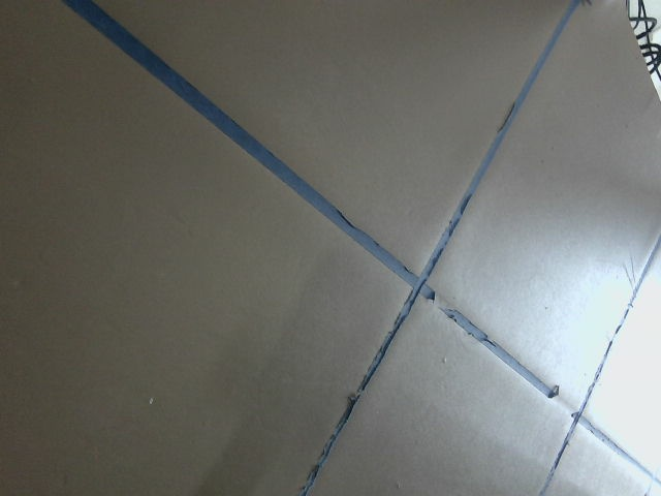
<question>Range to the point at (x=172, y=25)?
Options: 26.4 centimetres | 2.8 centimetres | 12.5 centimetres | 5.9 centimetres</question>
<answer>26.4 centimetres</answer>
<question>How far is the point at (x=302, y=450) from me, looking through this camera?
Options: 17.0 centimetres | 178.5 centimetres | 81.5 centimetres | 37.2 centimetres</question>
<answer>37.2 centimetres</answer>
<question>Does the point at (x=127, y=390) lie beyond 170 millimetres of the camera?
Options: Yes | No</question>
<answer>Yes</answer>
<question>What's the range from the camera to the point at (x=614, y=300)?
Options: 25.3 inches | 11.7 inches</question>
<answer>25.3 inches</answer>
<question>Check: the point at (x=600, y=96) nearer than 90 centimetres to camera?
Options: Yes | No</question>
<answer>Yes</answer>
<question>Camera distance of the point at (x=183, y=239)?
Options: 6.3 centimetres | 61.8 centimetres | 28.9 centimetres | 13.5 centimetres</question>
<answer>28.9 centimetres</answer>
